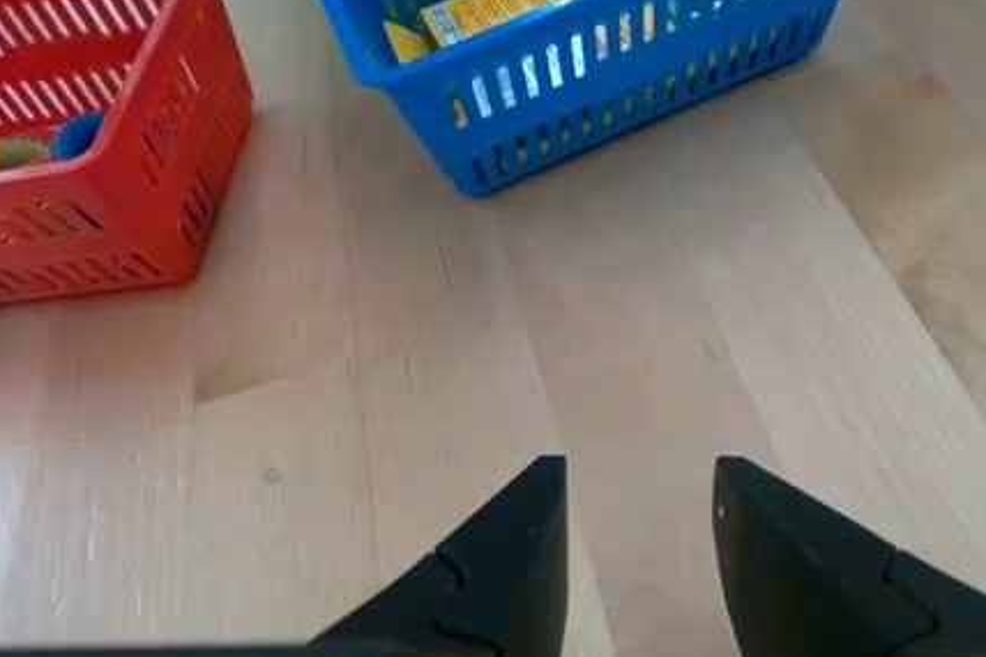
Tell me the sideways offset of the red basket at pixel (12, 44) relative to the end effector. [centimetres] 21.1 left
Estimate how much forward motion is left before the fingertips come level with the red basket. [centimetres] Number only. 18.7
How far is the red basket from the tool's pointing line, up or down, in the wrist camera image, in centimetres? 6.9 up
